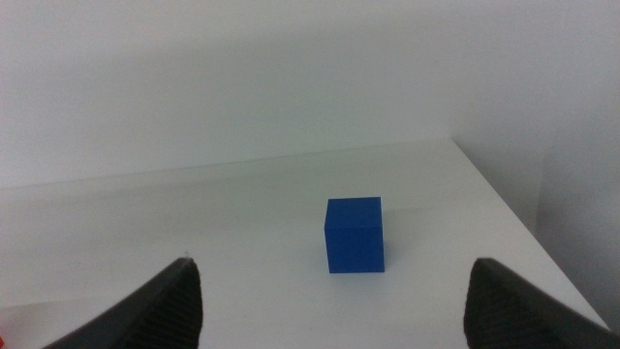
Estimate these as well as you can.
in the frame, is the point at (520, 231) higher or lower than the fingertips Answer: higher
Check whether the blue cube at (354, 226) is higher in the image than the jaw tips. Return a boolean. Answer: true
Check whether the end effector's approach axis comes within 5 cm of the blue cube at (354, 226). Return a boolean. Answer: false
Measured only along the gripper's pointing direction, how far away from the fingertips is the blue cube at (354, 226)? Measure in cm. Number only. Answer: 23.1
